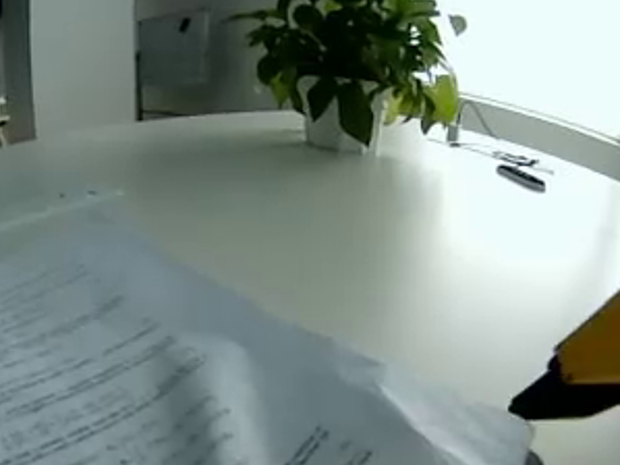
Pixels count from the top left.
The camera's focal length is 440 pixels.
Of the surface at (77,436) and the surface at (251,372), the one farther from the camera is the surface at (251,372).
Of the surface at (212,13) and the surface at (77,5), the one sitting further away is the surface at (212,13).
The z-distance from the camera to the surface at (515,75) is 6.6 feet.
Measured from the camera, the farther of the surface at (113,243) and the surface at (195,113) is the surface at (195,113).
The Euclidean distance from the surface at (113,243) to the surface at (251,372) measures 0.6 feet.
